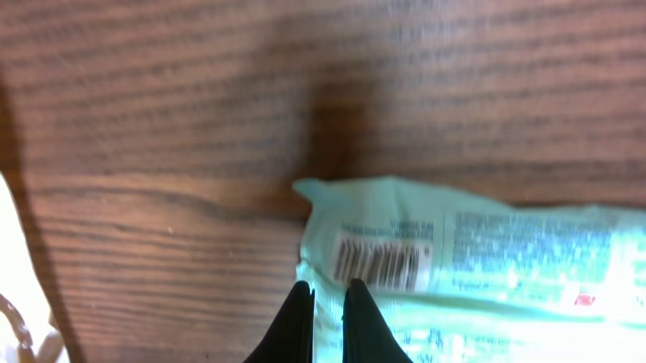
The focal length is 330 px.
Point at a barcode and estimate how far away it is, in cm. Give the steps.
Position in the image: (382, 263)
Edges: (336, 259), (416, 269)
Size in pixels = sqrt((416 - 336)^2 + (269 - 259)^2) = 81 px
Physical size ≈ 2.3 cm
Distance from the camera = focal length * physical size / size in pixels = 330 * 2.3 / 81 = 9.4 cm
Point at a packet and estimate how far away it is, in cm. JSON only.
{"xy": [506, 283], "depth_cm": 9.5}
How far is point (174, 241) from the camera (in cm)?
11.9
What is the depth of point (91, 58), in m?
0.10
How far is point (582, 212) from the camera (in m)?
0.10
